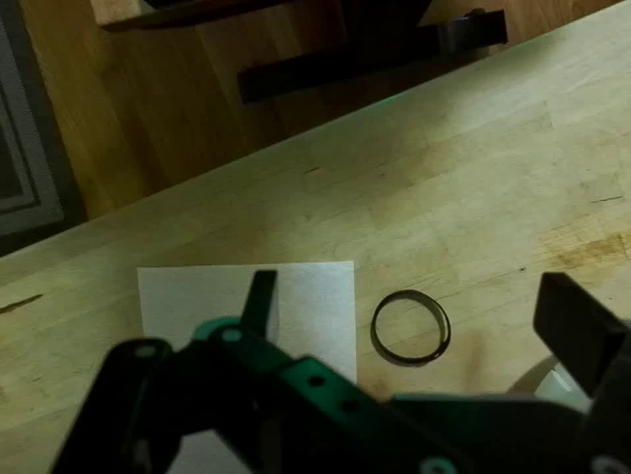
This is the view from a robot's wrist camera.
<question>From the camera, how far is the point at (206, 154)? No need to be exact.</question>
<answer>123 centimeters</answer>
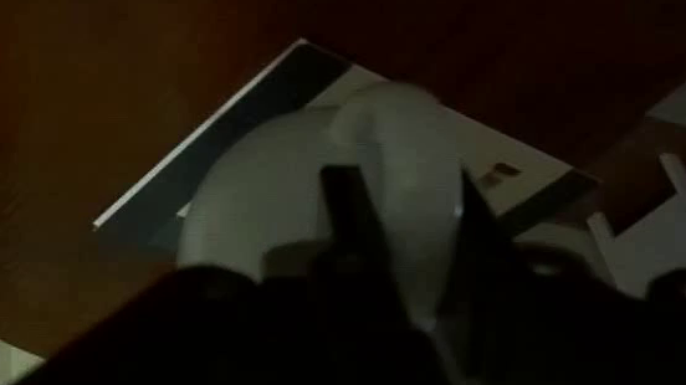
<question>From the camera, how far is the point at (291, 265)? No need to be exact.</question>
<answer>16 centimeters</answer>
